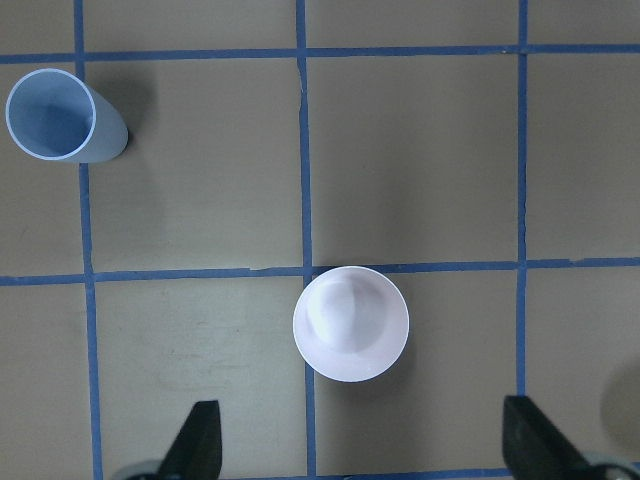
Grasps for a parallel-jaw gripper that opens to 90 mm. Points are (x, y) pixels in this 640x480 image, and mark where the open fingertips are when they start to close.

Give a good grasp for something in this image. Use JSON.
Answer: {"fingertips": [[369, 333], [392, 371]]}

